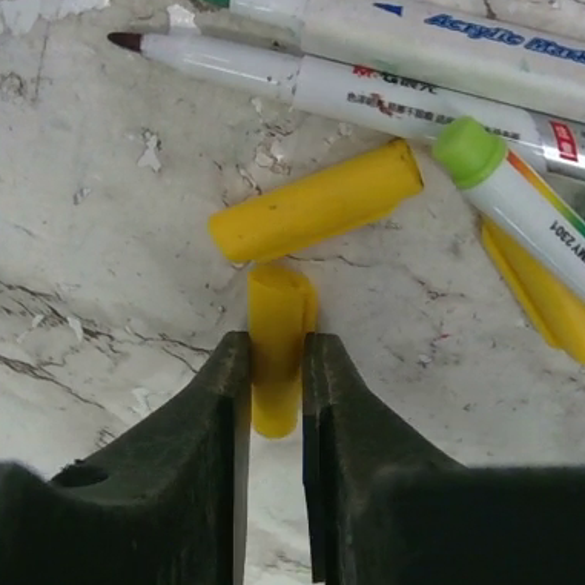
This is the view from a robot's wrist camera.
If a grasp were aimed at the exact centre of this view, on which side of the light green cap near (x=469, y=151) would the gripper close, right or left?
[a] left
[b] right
a
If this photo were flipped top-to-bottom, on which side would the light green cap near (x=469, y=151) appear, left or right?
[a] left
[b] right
b
